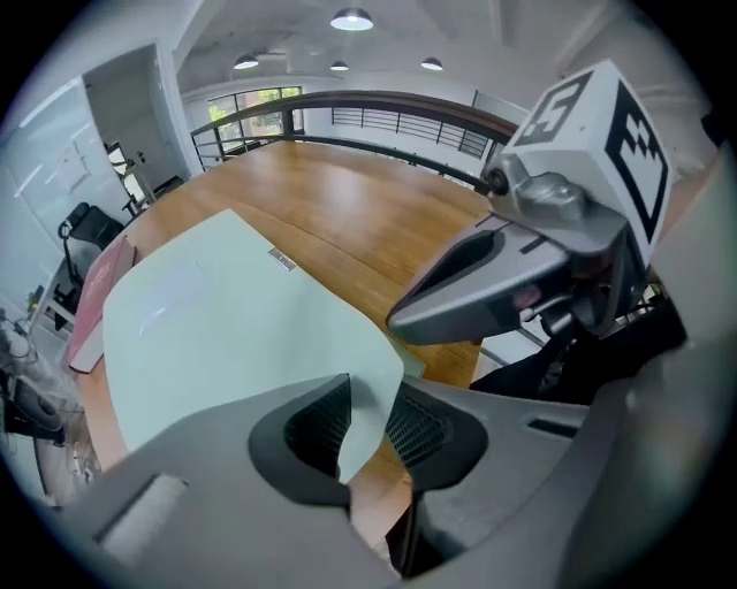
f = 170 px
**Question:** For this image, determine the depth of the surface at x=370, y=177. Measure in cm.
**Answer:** About 41.0 cm.

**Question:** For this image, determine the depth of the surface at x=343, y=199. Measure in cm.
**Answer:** About 33.7 cm.

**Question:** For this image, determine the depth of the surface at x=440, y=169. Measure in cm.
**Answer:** About 55.3 cm.

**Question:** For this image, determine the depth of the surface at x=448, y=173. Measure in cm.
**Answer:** About 54.5 cm.

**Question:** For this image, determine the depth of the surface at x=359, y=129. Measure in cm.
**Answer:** About 485.7 cm.

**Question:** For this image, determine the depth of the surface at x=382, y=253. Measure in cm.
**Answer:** About 25.7 cm.

